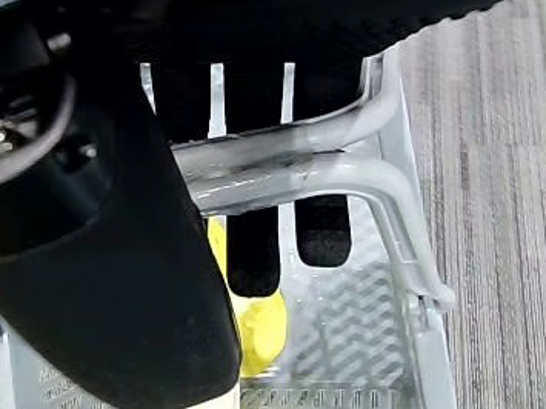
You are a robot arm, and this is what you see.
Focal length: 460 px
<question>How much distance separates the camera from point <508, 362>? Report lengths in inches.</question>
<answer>Around 23.8 inches</answer>
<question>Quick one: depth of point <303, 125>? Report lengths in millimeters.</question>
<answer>Around 107 millimeters</answer>
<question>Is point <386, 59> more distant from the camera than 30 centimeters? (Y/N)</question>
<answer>N</answer>
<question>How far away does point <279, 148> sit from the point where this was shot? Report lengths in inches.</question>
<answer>Around 4.2 inches</answer>
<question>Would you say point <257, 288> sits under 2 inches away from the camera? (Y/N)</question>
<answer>N</answer>
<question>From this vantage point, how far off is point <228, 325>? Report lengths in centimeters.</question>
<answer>Around 9.1 centimeters</answer>
